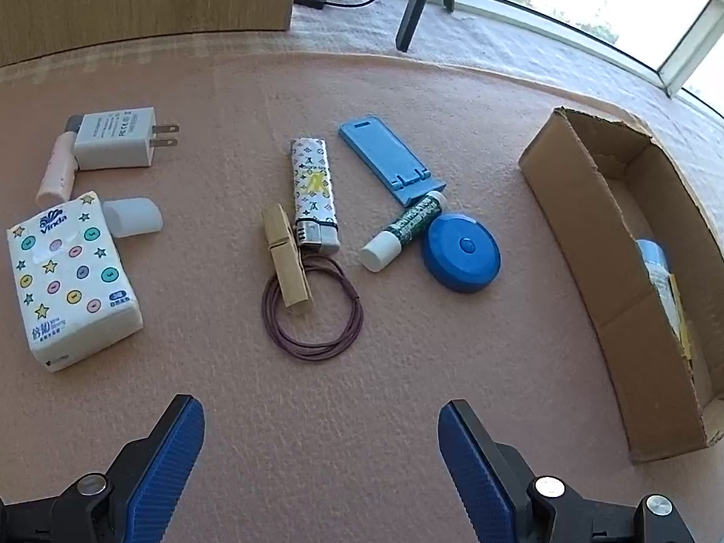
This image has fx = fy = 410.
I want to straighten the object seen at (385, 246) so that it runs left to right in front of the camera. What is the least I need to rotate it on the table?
around 50°

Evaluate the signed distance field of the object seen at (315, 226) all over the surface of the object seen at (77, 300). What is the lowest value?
around 87 mm

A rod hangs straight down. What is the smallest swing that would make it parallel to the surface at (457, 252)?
around 89°

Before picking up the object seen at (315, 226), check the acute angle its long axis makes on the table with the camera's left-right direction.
around 82°

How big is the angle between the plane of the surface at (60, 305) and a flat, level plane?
around 2°

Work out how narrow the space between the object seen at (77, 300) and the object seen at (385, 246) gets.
around 115 mm

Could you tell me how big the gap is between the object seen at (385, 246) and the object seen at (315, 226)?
around 14 mm

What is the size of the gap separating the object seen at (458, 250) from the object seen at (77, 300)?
around 150 mm

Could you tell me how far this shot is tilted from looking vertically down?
around 34°

